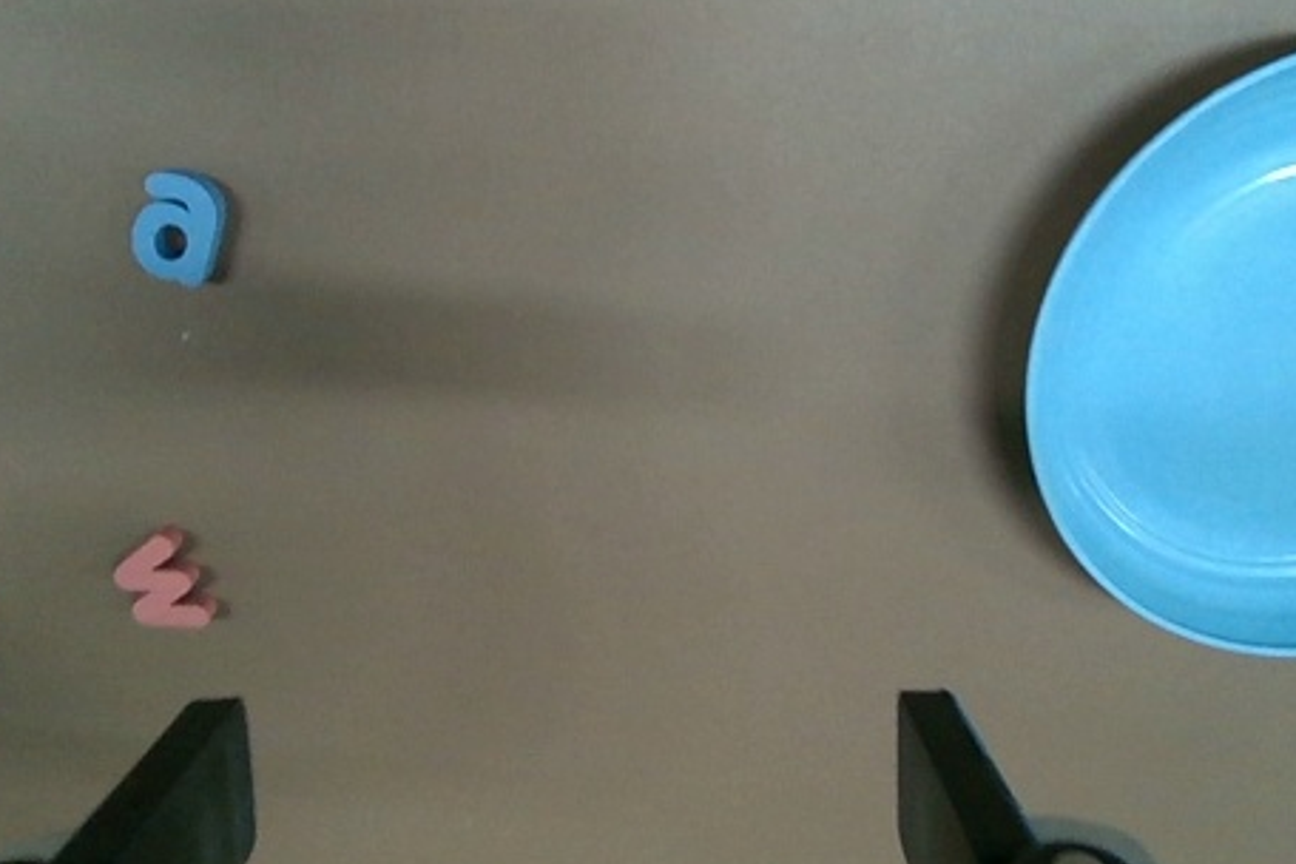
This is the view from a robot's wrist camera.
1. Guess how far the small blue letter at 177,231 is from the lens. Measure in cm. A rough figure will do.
33 cm.
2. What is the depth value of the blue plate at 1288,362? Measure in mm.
347 mm.
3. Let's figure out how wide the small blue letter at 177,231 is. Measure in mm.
26 mm.
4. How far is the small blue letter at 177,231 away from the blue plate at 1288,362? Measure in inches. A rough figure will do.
14 in.
